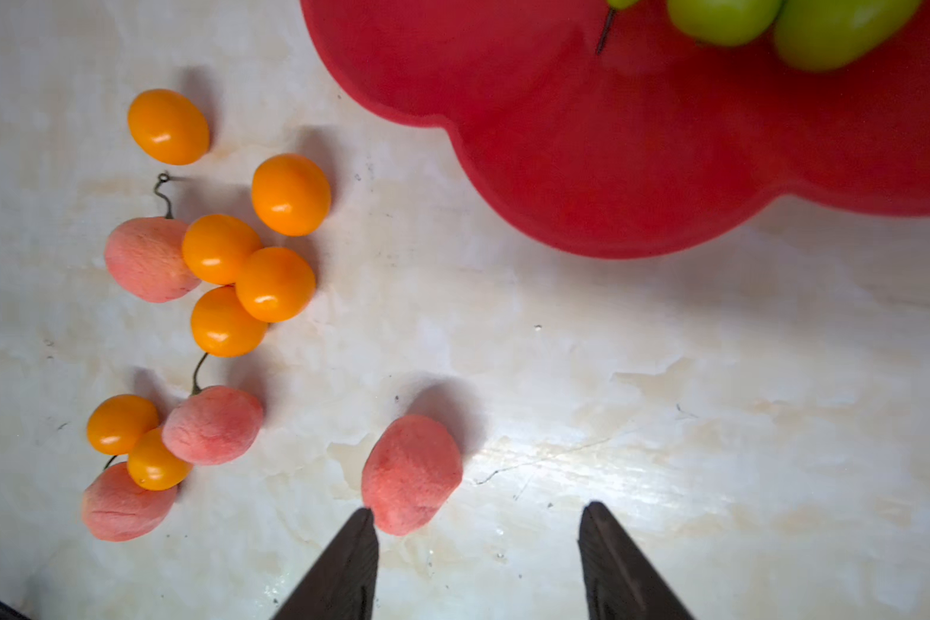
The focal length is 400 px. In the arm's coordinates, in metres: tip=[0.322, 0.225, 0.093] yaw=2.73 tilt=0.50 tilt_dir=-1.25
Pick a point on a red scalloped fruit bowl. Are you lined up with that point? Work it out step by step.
Red scalloped fruit bowl: at (626, 152)
Where the gripper would land: (541, 406)
Offset right in the picture ~ 0.032 m
Offset up in the picture ~ 0.089 m
Picture right, in the arm's axes = (cos(yaw), sin(yaw)) = (cos(2.73), sin(2.73)) = (-0.916, 0.400)
Picture up, in the arm's axes = (-sin(yaw), cos(yaw)) = (-0.400, -0.916)
Move = offset right * picture right + offset up * picture up = 0.032 * (-0.916, 0.400) + 0.089 * (-0.400, -0.916) = (-0.065, -0.069) m
Target = tip + move = (0.322, 0.225) + (-0.065, -0.069) = (0.257, 0.156) m
Length of the move = sqrt((-0.065)**2 + (-0.069)**2) = 0.095 m
Lined up (within 0.02 m)? 0.095 >= 0.02, so no
